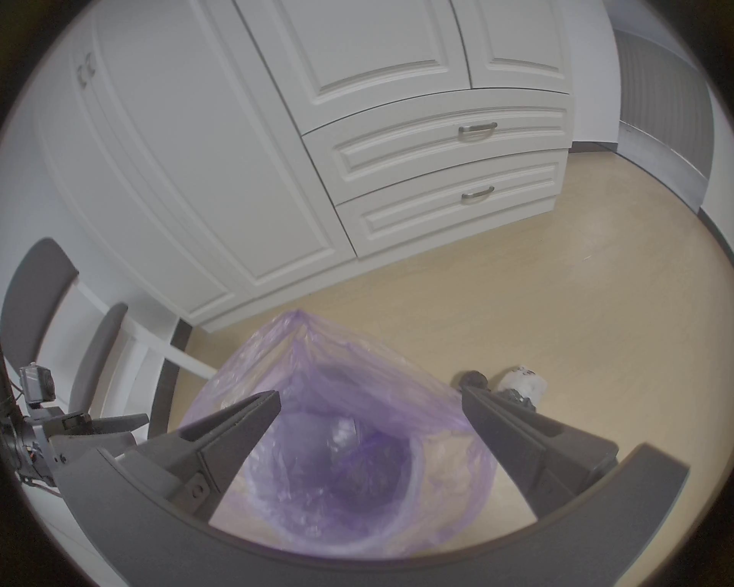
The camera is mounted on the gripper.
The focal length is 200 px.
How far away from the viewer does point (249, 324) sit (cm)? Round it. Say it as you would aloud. seventy-two centimetres
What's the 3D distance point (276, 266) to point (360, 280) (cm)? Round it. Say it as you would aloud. twenty-eight centimetres
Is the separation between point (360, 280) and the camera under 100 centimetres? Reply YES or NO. YES
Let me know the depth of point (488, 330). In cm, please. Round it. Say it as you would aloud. forty-two centimetres
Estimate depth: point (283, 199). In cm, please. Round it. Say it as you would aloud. forty-three centimetres
